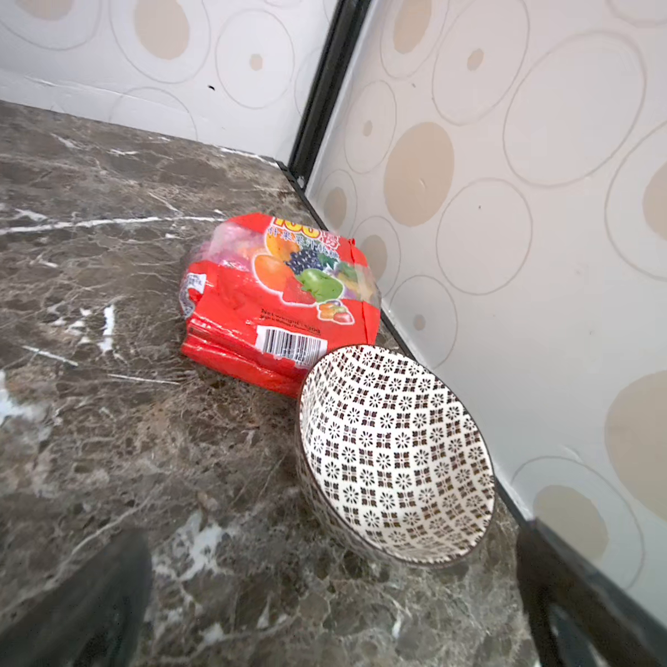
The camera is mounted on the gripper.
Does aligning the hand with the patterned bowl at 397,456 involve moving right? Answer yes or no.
Yes
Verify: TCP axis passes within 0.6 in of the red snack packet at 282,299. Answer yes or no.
No
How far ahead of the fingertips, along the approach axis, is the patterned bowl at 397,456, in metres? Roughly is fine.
0.12
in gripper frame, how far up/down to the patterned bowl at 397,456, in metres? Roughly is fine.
down 0.09
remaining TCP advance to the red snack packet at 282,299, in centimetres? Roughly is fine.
18
